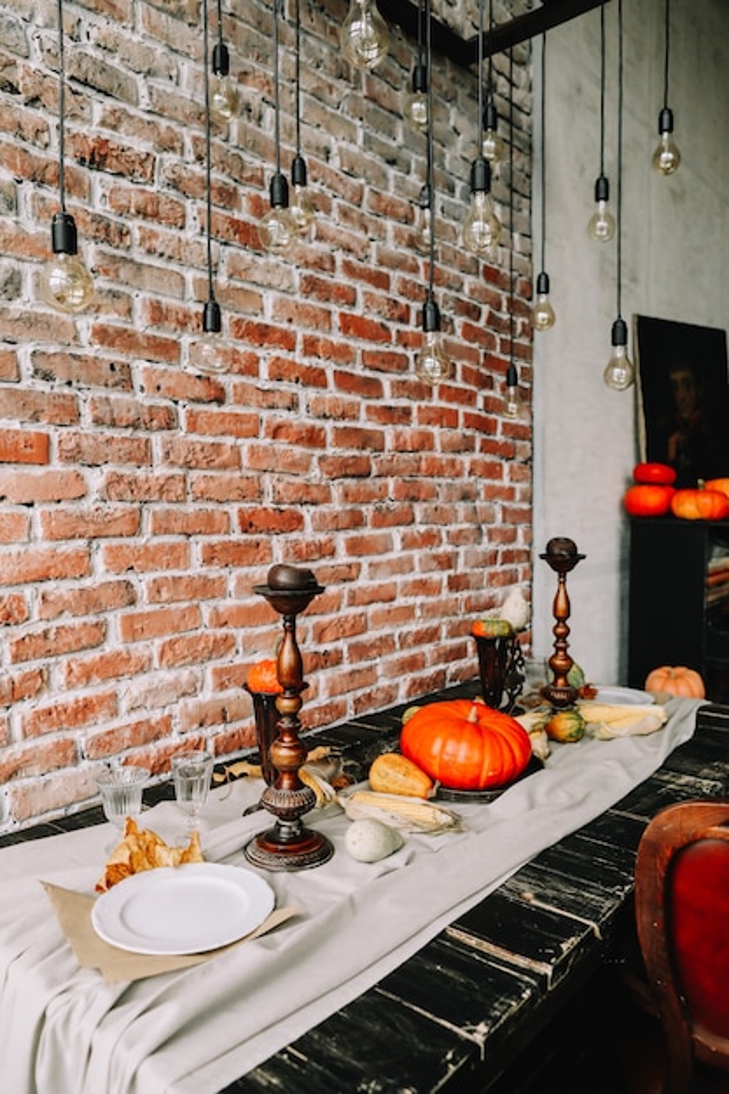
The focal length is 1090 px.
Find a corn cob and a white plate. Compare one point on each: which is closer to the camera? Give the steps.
Corn cob: at (401, 811), depth ≈ 172.6 cm
White plate: at (182, 909), depth ≈ 142.7 cm
Depths: 142.7 < 172.6
Answer: white plate
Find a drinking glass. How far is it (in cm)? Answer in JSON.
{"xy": [191, 783], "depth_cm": 162.7}
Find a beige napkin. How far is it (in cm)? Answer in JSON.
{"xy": [121, 958], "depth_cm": 132.0}
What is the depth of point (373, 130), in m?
2.493
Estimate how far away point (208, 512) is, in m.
2.100
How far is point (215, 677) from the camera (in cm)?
212.7
